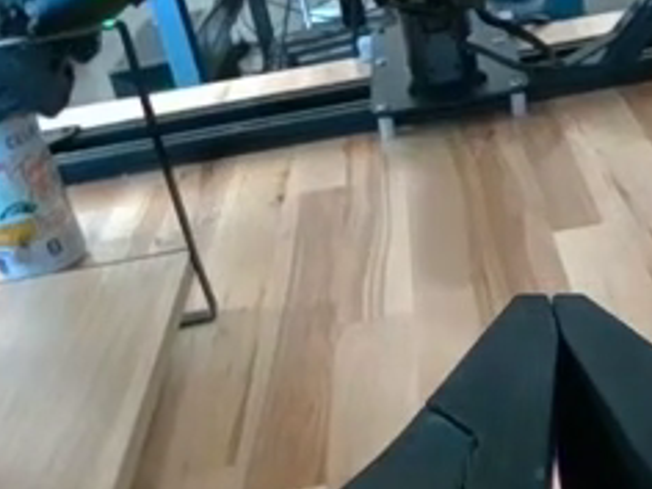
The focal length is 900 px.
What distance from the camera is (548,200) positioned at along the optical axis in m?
0.57

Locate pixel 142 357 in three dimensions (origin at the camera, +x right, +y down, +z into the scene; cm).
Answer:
(-8.4, 5.3, 45.0)

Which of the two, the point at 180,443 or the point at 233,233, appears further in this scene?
the point at 233,233

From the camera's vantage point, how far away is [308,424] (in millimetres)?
446

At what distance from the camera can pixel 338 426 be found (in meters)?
0.44

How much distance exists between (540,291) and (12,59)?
32.4 cm

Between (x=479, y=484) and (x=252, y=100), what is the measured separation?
0.76m

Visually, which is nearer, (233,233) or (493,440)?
(493,440)

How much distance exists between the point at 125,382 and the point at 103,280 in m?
0.10

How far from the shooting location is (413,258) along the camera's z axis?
552mm

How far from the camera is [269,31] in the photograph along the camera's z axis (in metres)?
2.61

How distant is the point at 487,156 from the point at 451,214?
0.272 feet

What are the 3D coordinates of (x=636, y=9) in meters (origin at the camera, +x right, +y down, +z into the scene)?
(0.247, -0.187, 0.673)

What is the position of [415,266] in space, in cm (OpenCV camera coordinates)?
(5.6, 1.3, 54.1)

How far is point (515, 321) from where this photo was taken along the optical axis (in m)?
0.10

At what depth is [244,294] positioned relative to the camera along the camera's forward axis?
1.848 ft

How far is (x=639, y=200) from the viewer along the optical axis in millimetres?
545

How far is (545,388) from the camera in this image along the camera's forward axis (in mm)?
77

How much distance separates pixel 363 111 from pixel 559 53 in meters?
0.18

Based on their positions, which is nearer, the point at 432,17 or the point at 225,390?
the point at 225,390

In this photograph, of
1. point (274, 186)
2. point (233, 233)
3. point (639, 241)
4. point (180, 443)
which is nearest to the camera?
point (180, 443)

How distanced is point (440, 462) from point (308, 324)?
0.45 m

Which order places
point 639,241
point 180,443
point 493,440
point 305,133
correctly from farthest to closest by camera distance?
point 305,133 → point 639,241 → point 180,443 → point 493,440
